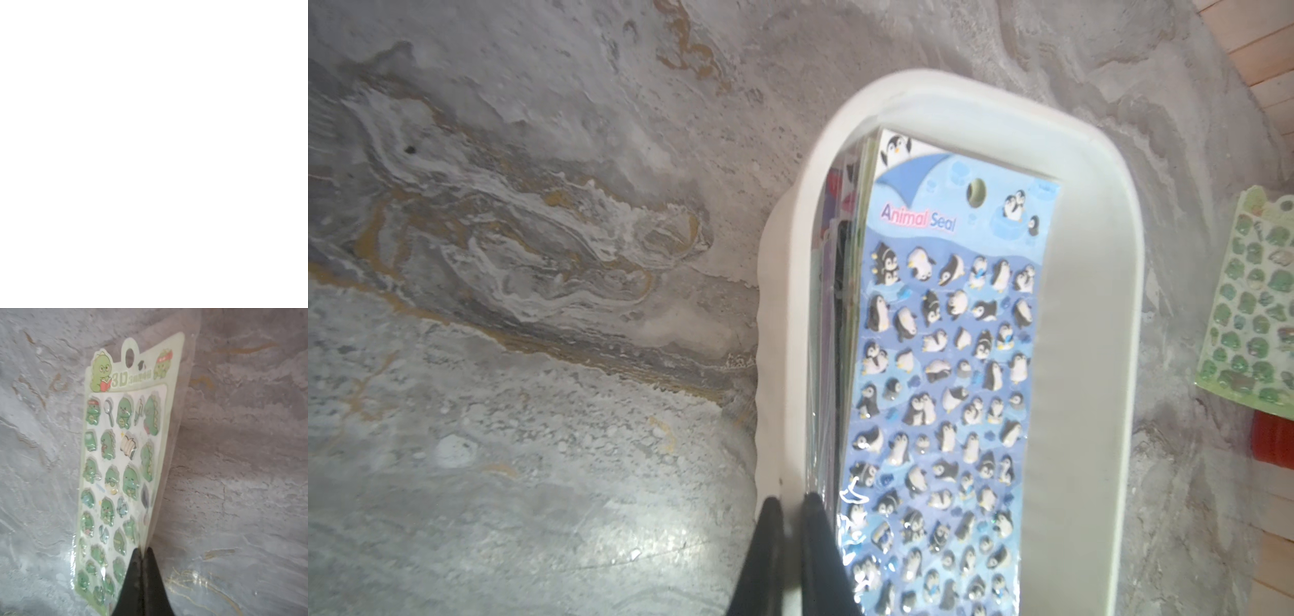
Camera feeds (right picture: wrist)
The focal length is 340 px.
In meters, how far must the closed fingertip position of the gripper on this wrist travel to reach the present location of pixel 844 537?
0.03

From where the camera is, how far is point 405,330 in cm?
10.3

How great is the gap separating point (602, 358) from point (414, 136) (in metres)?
0.08

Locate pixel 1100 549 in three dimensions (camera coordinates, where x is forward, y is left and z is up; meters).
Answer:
(0.138, -0.124, -0.089)

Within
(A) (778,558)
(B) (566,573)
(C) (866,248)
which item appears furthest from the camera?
(B) (566,573)

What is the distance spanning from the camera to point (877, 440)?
4.51 inches

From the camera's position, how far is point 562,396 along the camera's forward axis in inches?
4.76

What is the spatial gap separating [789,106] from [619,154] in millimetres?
71

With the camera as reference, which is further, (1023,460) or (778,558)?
(1023,460)

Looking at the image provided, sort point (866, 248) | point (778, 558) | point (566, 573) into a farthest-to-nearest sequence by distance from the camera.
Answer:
1. point (566, 573)
2. point (866, 248)
3. point (778, 558)

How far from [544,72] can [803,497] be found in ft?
0.48

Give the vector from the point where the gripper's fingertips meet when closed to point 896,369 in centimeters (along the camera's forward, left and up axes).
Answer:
(2.0, -3.4, 3.3)

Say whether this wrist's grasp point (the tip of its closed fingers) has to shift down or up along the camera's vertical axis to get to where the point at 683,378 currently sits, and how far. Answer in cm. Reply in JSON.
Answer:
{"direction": "up", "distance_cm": 2.6}

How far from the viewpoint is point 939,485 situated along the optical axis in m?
0.13

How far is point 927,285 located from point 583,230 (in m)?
0.12

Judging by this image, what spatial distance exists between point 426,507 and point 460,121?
0.11m

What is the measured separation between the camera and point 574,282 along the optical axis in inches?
4.72

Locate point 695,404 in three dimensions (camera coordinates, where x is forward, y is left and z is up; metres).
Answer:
(0.139, 0.039, -0.035)

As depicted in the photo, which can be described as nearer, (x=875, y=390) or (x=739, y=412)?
(x=875, y=390)

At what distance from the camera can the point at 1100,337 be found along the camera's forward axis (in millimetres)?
135

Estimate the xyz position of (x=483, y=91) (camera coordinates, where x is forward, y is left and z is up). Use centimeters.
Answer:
(10.6, 9.6, 6.4)

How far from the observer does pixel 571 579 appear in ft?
0.41

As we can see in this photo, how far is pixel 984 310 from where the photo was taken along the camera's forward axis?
125mm

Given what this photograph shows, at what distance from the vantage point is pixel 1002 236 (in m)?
0.12

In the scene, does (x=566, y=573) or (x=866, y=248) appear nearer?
(x=866, y=248)

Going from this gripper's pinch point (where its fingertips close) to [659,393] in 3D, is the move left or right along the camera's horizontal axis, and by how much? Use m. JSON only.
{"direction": "left", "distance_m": 0.052}

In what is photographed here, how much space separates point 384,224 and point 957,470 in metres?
0.20
